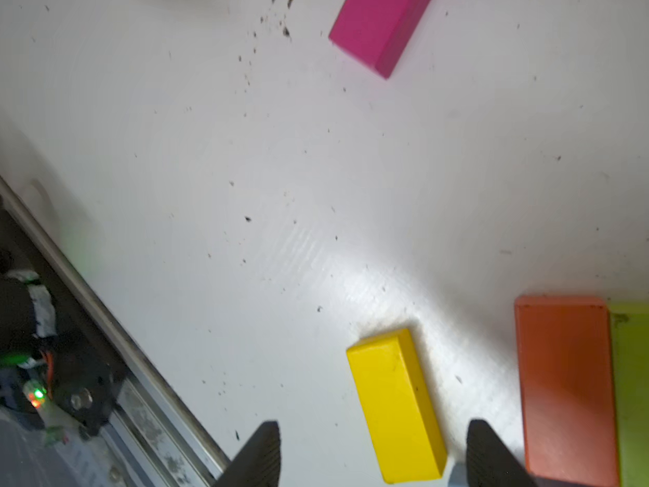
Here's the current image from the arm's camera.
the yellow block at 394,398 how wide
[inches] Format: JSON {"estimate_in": 1.1}
